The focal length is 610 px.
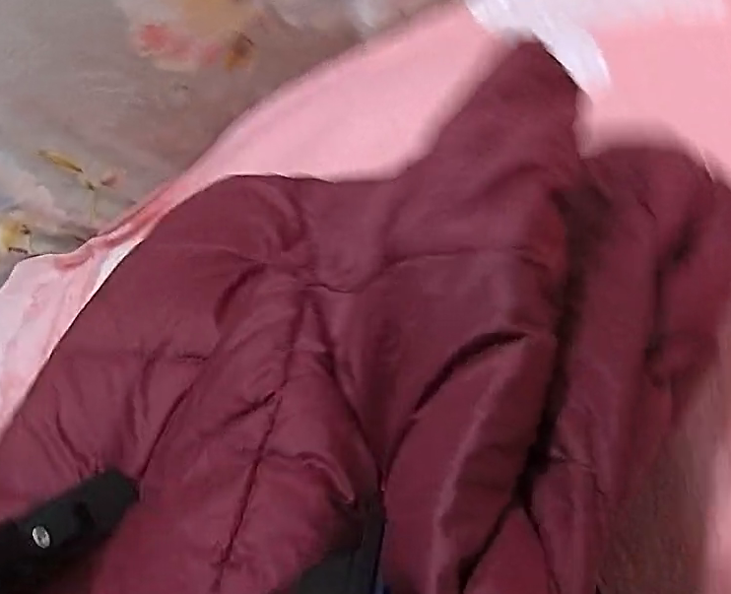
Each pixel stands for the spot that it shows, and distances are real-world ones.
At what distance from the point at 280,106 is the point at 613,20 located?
0.384m

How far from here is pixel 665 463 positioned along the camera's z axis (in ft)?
0.564

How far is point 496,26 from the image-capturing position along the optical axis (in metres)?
0.517

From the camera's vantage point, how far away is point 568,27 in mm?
428

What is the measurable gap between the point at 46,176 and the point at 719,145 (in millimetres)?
791

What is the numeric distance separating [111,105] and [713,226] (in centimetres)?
69.0

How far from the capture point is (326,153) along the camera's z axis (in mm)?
527

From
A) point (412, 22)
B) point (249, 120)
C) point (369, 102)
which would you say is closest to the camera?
point (369, 102)

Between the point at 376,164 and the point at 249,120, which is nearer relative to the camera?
the point at 376,164

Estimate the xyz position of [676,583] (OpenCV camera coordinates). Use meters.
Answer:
(0.087, 0.081, 0.143)

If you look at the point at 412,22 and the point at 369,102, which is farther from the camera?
the point at 412,22

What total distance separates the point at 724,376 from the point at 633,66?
0.247 m

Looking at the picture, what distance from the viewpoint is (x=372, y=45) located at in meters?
0.643

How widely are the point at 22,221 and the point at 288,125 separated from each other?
0.486 meters

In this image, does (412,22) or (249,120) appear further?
(249,120)

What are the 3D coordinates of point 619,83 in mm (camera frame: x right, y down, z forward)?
(154, -138, 343)

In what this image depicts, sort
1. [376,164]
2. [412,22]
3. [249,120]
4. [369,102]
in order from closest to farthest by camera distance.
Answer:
[376,164]
[369,102]
[412,22]
[249,120]

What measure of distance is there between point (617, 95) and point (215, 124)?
1.683ft

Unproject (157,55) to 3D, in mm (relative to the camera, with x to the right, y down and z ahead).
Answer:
(-237, -271, 619)

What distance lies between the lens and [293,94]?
0.669 meters

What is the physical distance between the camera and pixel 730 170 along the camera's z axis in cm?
24.2

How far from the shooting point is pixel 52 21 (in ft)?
1.850

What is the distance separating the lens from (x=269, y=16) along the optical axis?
1.991 feet
